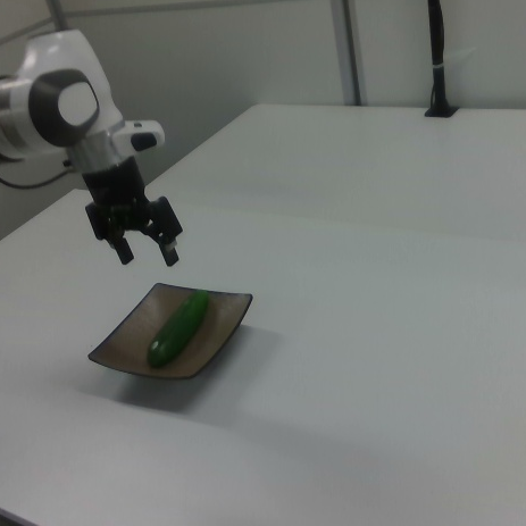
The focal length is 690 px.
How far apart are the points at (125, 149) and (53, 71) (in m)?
0.139
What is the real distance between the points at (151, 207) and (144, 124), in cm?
11.4
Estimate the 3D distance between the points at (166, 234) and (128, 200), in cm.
6.9
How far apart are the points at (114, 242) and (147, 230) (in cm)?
8.6
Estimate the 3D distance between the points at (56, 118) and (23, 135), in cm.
4.3
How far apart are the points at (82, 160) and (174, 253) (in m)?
0.183
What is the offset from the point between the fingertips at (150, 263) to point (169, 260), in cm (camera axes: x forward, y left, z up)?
-3.7, -3.6, 0.4
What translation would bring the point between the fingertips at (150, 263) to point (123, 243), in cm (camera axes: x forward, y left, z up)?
1.1, 4.3, 2.9
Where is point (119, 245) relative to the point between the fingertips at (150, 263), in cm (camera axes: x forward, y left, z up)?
0.5, 4.7, 2.6
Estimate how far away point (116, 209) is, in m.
0.983
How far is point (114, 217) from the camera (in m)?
0.982
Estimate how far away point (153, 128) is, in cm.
92.7
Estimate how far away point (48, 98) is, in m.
0.790
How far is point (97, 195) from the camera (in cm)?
94.5
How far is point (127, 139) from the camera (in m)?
0.915
